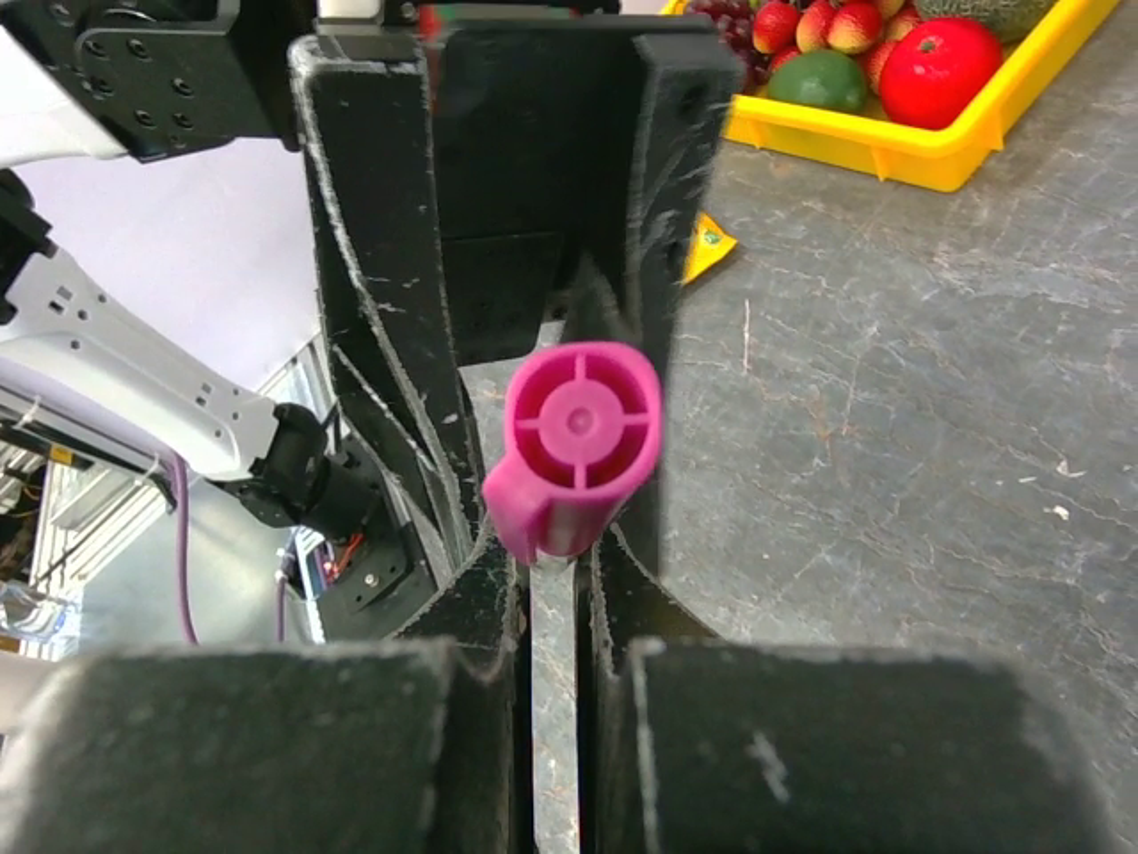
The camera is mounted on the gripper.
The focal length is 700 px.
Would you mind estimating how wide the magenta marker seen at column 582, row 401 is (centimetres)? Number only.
1.6
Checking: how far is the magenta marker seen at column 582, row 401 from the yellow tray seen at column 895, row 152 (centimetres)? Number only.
49.5
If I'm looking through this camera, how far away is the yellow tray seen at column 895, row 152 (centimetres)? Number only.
47.5
